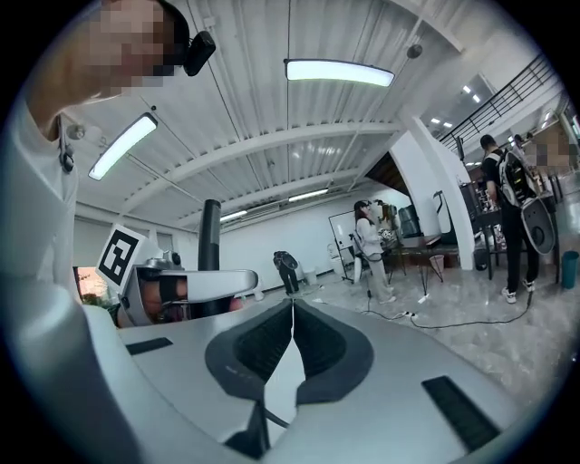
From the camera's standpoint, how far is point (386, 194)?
5030 millimetres

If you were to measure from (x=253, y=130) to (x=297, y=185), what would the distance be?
1965 mm

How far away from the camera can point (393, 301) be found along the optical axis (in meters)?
1.656

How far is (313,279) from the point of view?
4.147 m

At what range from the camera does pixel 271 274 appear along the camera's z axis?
4.638m

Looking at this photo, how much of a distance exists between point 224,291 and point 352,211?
387.1cm

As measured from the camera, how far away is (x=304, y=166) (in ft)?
9.575

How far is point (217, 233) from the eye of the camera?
6.94 inches

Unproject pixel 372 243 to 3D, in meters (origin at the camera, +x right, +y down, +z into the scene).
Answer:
(1.110, 0.129, 1.753)

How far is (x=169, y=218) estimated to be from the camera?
9.685 ft

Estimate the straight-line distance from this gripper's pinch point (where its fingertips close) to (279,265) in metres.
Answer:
3.595

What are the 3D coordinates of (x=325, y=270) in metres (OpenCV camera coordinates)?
(1.154, 1.303, 4.726)

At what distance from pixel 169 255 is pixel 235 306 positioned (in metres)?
0.115

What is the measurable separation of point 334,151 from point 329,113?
41.95 inches

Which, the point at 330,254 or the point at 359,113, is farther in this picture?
the point at 330,254

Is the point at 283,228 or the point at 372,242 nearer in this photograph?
the point at 372,242

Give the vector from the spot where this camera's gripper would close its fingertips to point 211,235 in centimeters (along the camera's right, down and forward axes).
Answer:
(-10.5, -5.2, 6.3)

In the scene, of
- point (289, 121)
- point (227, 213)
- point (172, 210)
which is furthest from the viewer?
point (227, 213)

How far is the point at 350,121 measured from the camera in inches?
71.59

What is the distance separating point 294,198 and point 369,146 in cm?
228.3

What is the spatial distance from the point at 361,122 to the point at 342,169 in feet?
5.357

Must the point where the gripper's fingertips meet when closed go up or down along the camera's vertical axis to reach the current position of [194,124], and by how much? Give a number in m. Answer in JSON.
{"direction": "up", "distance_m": 1.378}

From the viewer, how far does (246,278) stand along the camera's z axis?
0.498ft

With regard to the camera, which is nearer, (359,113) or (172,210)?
(359,113)

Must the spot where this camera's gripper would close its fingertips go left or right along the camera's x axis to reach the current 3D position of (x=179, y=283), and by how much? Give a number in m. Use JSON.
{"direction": "left", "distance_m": 0.112}

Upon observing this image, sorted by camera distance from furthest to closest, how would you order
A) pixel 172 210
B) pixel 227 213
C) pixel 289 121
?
pixel 227 213
pixel 172 210
pixel 289 121

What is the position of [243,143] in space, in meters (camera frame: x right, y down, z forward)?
(-0.728, -1.314, 1.705)
